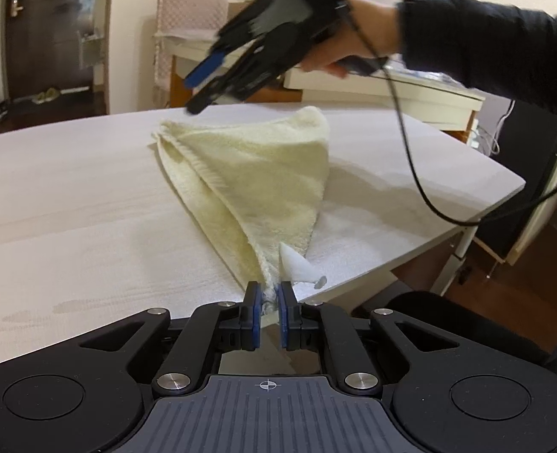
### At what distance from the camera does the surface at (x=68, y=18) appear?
2015 mm

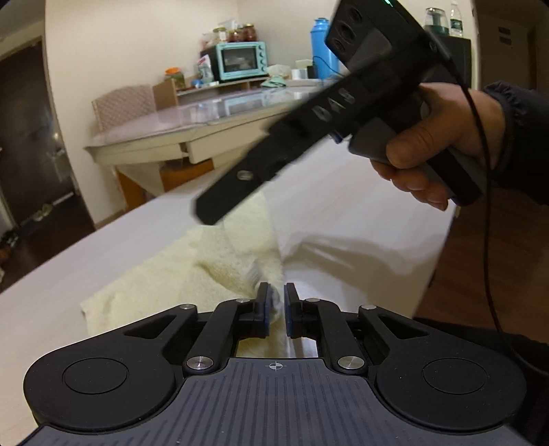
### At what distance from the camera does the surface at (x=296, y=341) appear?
157 mm

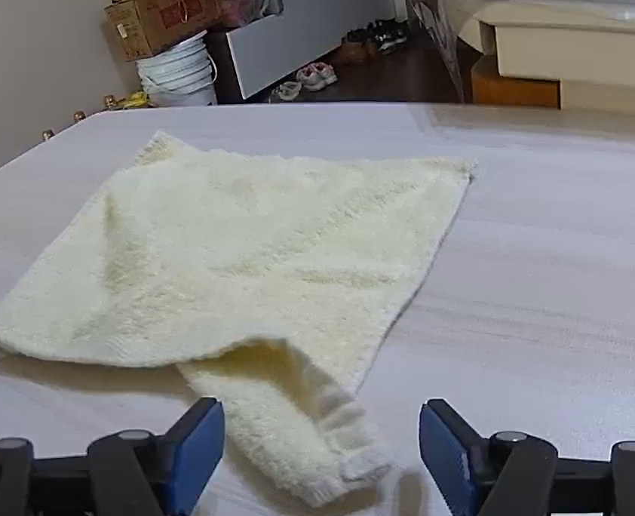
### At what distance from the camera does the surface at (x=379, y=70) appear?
2695 mm

